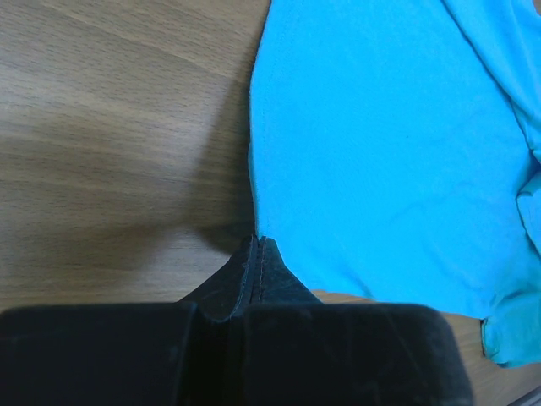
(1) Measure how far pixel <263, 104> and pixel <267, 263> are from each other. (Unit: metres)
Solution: Estimated: 0.104 m.
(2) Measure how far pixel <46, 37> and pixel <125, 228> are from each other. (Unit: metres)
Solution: Estimated: 0.082 m.
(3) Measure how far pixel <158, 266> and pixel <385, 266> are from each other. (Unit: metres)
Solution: Estimated: 0.180 m.
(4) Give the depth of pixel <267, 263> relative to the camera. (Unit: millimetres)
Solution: About 107 mm.
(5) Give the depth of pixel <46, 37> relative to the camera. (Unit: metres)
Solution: It's about 0.126 m away.
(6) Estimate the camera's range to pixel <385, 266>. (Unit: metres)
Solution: It's about 0.266 m away.
